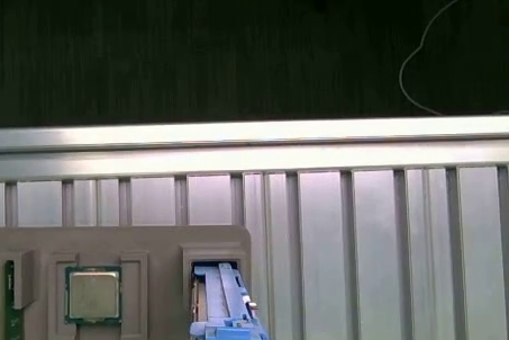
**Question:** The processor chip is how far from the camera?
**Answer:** 28.9 centimeters

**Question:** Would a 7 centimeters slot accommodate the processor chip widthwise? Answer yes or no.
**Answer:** yes

